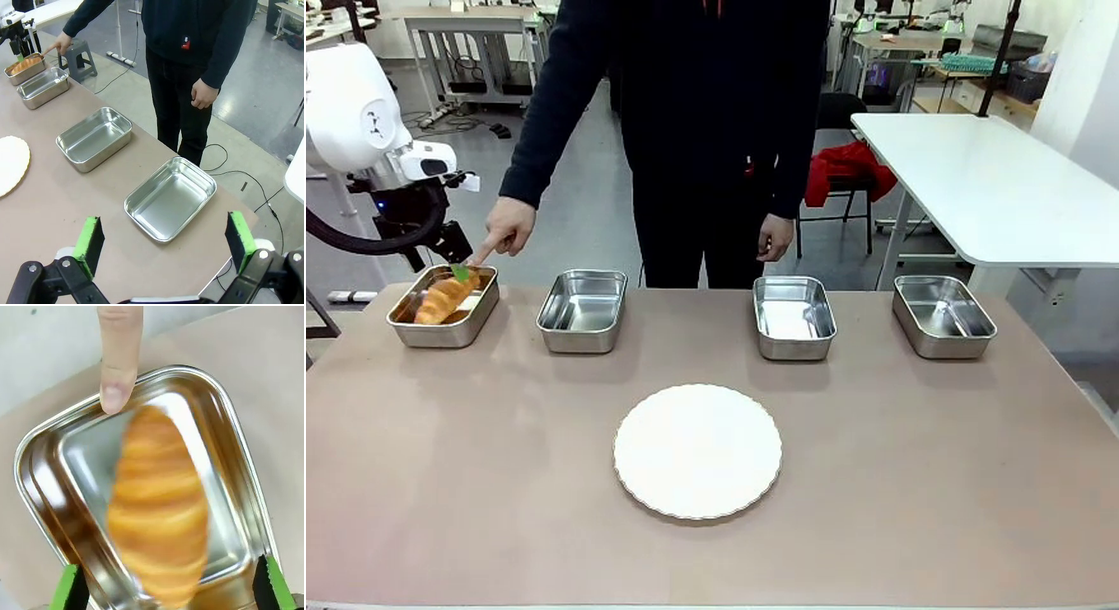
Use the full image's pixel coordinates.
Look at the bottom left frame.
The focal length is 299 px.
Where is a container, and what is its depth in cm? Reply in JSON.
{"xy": [79, 463], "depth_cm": 21.1}
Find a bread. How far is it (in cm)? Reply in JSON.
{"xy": [157, 510], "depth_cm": 17.6}
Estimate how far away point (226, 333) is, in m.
0.181
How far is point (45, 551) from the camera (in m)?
0.240
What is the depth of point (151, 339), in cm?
18.4
